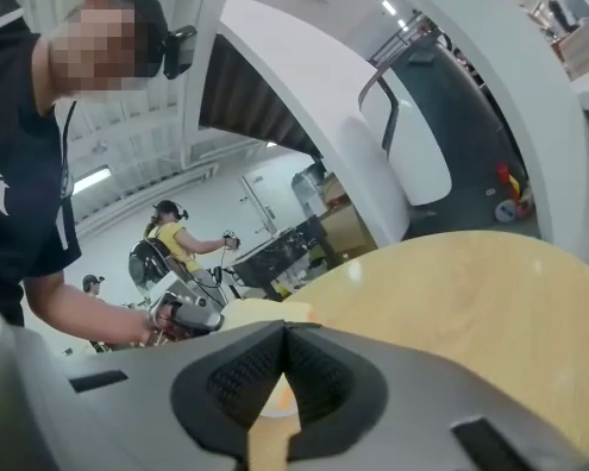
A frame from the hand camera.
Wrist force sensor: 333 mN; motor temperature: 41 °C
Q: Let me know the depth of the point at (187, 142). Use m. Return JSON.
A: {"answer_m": 2.01}
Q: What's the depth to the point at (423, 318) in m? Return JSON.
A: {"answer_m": 0.17}
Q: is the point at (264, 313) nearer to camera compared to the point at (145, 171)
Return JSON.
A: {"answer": true}
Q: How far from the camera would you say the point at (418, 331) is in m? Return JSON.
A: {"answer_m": 0.16}
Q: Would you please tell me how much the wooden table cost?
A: I'm sorry, but the photo can't tell me the table's price.
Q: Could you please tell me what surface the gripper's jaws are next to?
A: The gripper's jaws are next to a light wooden tabletop.
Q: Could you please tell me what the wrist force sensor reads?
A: The wrist force sensor reads 333 mN.
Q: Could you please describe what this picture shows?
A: A wide-angle view from a gripper shows its dark jaws over a light wooden tabletop, with a person in a dark shirt on the left holding a device and other people working in a large indoor space behind.
